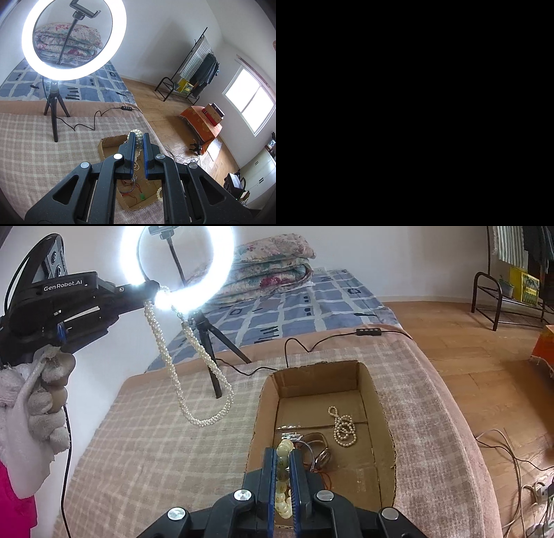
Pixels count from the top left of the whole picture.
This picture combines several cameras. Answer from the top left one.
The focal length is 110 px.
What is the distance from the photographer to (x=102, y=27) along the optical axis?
1.031 meters

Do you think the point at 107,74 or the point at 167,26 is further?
the point at 167,26

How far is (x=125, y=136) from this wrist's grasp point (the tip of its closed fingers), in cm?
27.5

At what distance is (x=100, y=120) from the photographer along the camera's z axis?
46.3 cm

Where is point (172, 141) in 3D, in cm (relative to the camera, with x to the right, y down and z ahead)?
(39.5, 38.4, 116.4)

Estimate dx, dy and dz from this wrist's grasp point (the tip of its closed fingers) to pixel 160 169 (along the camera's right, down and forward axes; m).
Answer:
(0.017, 0.010, -0.063)

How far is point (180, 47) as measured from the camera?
1787mm

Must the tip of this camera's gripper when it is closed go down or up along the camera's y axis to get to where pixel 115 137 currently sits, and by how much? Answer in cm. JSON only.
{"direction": "down", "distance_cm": 6.6}

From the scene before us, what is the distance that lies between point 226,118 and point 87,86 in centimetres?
342.2

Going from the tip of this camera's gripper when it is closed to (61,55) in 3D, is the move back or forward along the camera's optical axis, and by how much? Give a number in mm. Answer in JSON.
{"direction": "forward", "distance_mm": 50}

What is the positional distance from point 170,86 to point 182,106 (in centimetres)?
62.1

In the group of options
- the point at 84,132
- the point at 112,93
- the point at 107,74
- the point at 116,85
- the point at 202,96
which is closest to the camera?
the point at 84,132

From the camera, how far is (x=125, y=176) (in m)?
0.064

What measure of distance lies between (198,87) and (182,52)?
0.903 metres

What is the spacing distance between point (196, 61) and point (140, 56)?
110.6 cm

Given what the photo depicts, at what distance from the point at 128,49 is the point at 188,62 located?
107.6cm

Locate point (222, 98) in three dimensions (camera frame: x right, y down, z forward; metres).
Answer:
(2.486, -0.302, 2.430)

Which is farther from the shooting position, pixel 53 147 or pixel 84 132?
pixel 84 132

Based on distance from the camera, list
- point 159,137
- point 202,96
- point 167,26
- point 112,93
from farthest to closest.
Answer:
point 202,96, point 167,26, point 159,137, point 112,93

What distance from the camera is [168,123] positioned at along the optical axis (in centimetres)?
142.1

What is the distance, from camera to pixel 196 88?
2248 mm

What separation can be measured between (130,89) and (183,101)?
63.84 inches

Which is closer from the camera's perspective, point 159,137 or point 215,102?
point 159,137

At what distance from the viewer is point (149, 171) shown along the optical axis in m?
0.066

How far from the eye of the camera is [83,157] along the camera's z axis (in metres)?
0.299

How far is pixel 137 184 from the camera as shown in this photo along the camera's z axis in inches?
12.15

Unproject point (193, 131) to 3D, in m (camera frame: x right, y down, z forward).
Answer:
(0.939, 0.389, 1.606)
